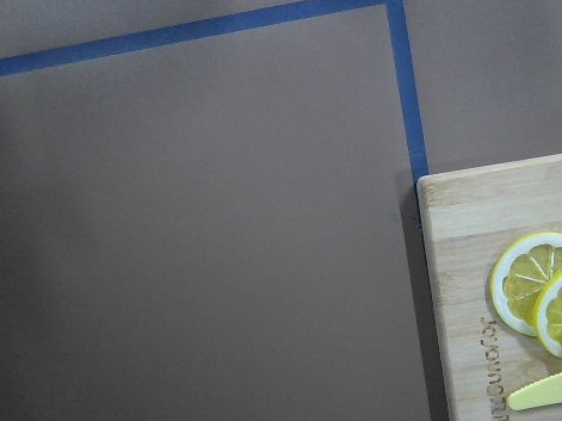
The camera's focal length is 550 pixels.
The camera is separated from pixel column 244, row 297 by 0.338 meters.
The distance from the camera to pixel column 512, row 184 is 0.307 meters.
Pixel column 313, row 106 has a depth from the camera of 0.327 meters.
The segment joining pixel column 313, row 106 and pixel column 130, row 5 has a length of 0.122 meters.
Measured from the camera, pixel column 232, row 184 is 0.334 meters away.
